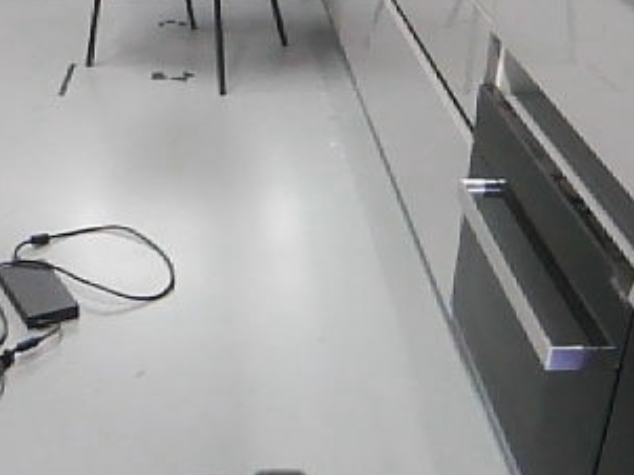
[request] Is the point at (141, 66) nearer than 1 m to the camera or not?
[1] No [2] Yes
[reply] [1] No
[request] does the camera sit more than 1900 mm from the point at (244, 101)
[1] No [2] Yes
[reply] [2] Yes
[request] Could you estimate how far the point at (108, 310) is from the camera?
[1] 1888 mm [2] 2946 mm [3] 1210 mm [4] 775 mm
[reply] [1] 1888 mm
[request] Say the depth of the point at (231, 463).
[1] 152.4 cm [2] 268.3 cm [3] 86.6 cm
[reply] [1] 152.4 cm
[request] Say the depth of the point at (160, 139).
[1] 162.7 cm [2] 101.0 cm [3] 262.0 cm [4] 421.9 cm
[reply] [3] 262.0 cm
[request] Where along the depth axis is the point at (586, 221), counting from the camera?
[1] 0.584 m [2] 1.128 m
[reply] [2] 1.128 m
